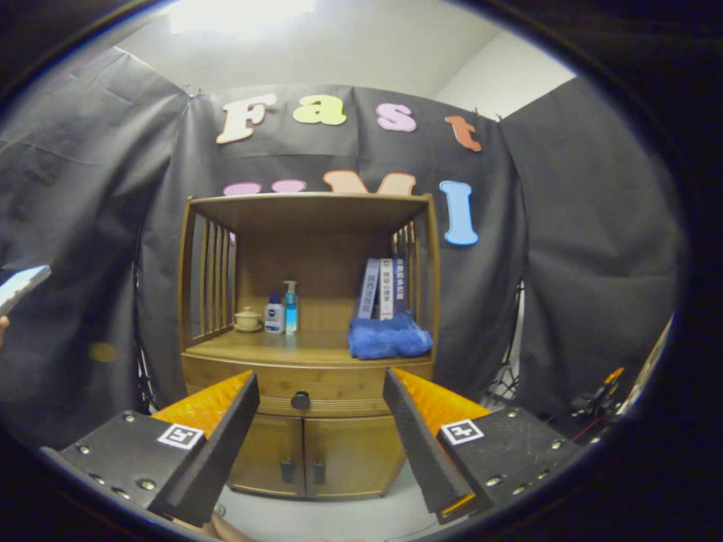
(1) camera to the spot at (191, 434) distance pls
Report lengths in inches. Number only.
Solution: 2.0
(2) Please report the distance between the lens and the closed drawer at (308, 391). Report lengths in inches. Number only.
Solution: 16.9
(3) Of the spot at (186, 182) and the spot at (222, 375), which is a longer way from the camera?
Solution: spot at (186, 182)
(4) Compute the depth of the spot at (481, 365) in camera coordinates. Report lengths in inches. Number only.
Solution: 38.0
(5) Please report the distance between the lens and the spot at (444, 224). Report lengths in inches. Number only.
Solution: 37.3
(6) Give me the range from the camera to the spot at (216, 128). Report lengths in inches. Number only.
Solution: 30.4
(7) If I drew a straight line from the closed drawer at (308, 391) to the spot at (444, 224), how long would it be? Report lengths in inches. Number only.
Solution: 33.0
